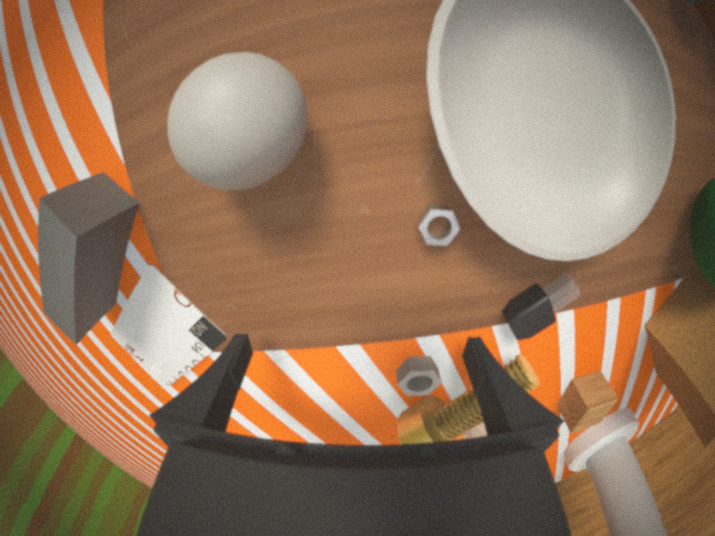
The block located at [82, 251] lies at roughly 7.5 cm from the camera.
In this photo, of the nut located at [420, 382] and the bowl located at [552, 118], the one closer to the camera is the bowl.
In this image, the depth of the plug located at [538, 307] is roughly 10.5 cm.
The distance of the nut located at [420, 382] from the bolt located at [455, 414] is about 2.5 cm.
